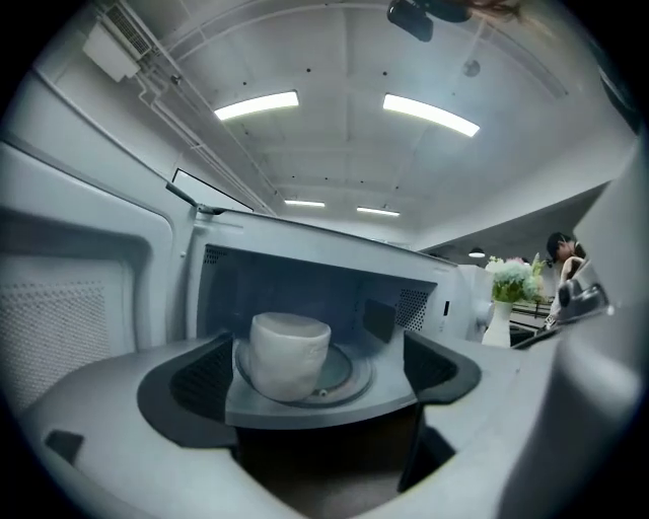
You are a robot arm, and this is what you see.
- Distance of the cup @ x=290, y=353 from the lens? I need it in cm.
- 14 centimeters
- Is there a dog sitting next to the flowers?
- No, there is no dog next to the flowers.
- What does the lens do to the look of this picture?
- The wide fisheye lens bends straight lines and leaves the corners dark.
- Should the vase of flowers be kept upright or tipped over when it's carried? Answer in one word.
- Upright
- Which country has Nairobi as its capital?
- Kenya
- Tell me the distance from the viewpoint to point x=246, y=146. I need it in cm.
- 320 centimeters
